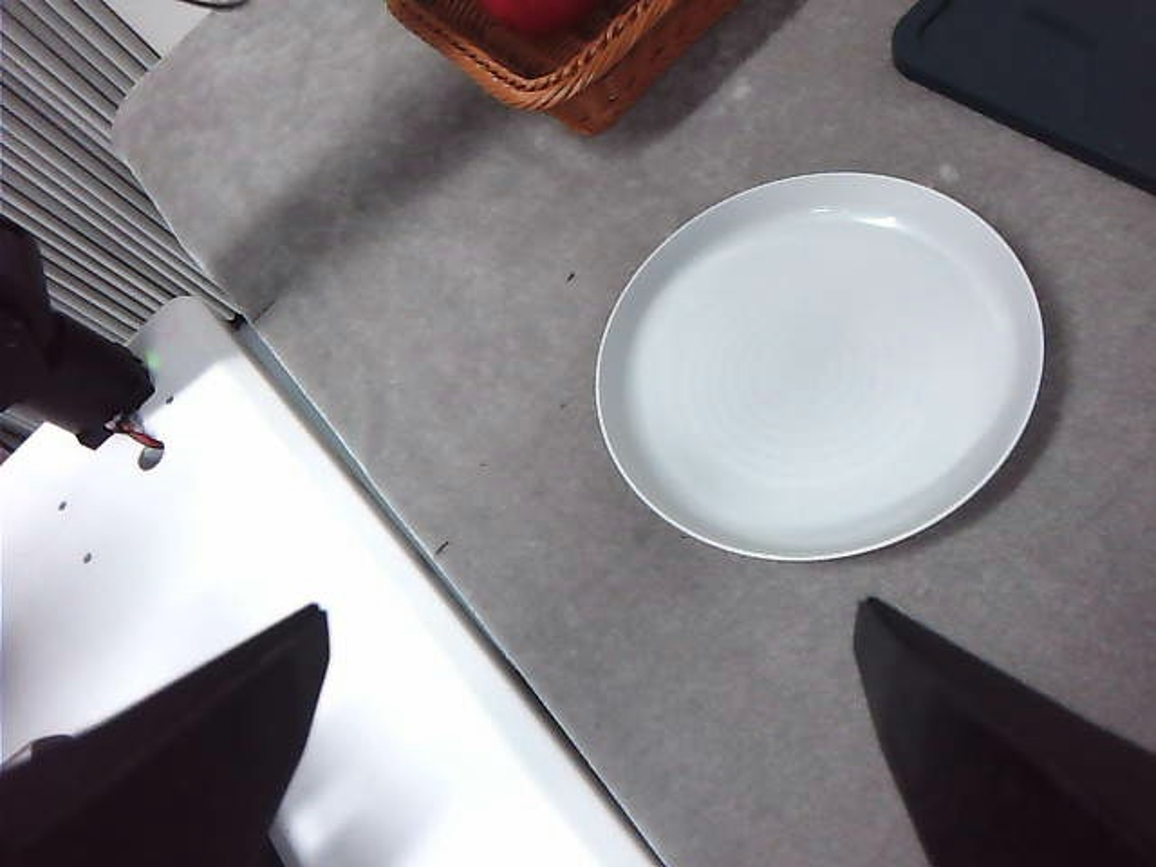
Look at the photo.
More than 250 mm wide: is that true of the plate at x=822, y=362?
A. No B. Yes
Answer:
A
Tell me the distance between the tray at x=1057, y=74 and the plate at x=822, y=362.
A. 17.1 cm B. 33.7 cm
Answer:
A
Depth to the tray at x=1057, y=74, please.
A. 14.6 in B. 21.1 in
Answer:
A
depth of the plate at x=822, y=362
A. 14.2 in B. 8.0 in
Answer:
A
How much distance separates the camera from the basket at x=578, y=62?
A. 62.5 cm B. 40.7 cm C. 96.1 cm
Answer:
B
